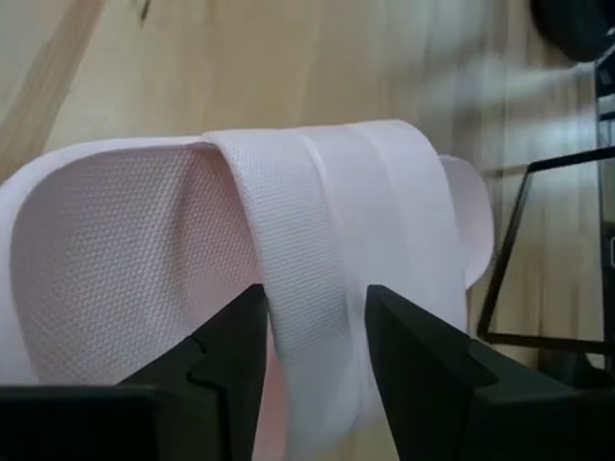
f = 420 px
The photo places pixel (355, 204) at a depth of 0.118 meters.
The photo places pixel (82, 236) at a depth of 0.100 meters.
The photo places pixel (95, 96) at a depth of 0.122 meters.
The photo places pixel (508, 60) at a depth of 0.394 meters.
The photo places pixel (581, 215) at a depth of 0.521 meters.
